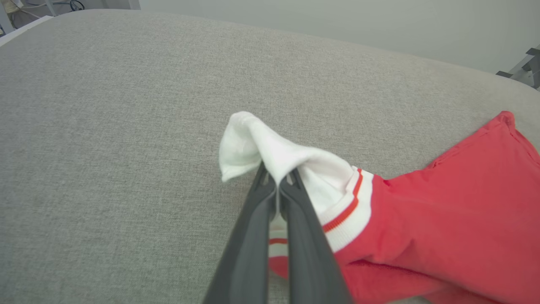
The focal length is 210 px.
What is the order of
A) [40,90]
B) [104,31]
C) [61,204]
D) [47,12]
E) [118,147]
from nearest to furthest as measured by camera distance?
[61,204], [118,147], [40,90], [104,31], [47,12]

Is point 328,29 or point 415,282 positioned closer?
point 415,282

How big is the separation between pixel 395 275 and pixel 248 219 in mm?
144

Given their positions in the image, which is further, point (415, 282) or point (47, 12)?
point (47, 12)

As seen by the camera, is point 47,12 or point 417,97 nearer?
point 417,97

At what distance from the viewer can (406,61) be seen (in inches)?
14.52

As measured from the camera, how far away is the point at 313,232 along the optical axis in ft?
0.21

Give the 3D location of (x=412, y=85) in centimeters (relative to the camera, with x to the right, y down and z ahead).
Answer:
(21.3, -8.9, 30.2)

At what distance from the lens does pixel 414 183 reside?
19.0cm

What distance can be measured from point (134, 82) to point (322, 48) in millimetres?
274

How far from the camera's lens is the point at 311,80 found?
263 millimetres

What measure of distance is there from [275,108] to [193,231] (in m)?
0.14

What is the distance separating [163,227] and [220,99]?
0.13 metres

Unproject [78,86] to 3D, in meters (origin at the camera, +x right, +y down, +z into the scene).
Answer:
(-0.196, -0.060, 0.204)

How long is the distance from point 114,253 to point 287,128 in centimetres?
16.7

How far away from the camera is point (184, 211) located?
0.495ft

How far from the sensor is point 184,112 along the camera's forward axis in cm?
20.1

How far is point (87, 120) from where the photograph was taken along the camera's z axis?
0.18 meters

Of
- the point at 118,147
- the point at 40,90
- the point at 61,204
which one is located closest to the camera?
the point at 61,204

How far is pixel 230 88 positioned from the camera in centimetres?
23.1

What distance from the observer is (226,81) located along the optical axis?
23.7 centimetres

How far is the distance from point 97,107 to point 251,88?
0.15m

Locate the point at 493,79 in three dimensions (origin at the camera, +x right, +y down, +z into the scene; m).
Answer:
(0.467, -0.136, 0.405)
